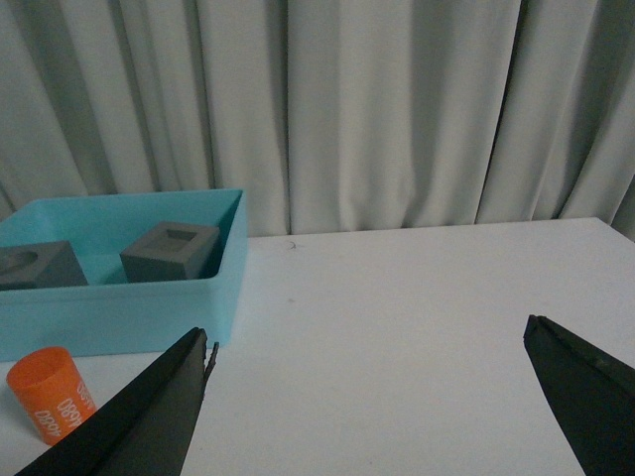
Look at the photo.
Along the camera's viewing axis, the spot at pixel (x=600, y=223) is 69.9 cm out.
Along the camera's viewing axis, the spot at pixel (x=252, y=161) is 61.2 cm out.
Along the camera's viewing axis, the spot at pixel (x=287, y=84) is 54.9 cm out.
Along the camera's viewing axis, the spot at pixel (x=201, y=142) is 58.9 cm out.
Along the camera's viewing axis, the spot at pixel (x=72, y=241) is 63.0 cm out.
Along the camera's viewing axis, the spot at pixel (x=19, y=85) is 52.4 cm out.
